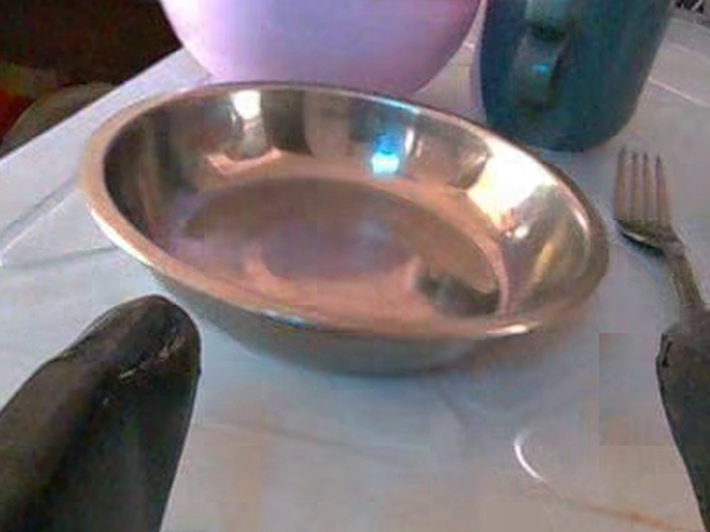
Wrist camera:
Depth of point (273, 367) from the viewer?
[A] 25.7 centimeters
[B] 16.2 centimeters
[B] 16.2 centimeters
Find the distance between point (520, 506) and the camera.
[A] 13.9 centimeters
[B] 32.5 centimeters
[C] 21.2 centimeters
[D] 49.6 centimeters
[A] 13.9 centimeters
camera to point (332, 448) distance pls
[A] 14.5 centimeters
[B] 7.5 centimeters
[A] 14.5 centimeters
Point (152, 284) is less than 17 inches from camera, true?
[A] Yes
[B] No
[A] Yes
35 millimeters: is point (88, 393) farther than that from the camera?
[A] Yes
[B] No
[A] Yes
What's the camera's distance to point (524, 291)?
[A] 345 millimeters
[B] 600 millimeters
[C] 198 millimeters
[C] 198 millimeters
